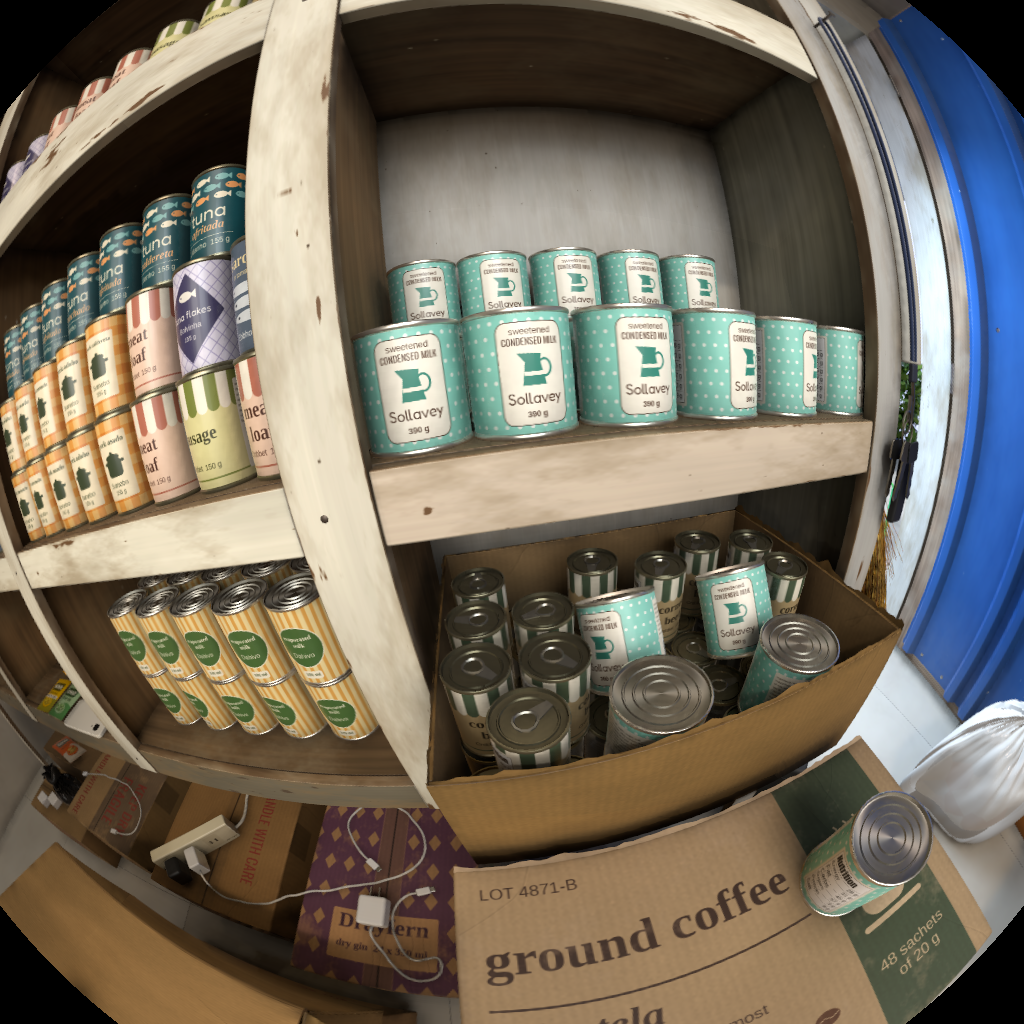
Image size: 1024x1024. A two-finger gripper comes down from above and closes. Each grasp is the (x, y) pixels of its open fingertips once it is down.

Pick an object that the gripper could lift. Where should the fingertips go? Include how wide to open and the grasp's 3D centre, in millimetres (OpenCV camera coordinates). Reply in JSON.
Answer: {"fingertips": [[845, 810], [892, 900]], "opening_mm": 90, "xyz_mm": [243, 233, 103]}

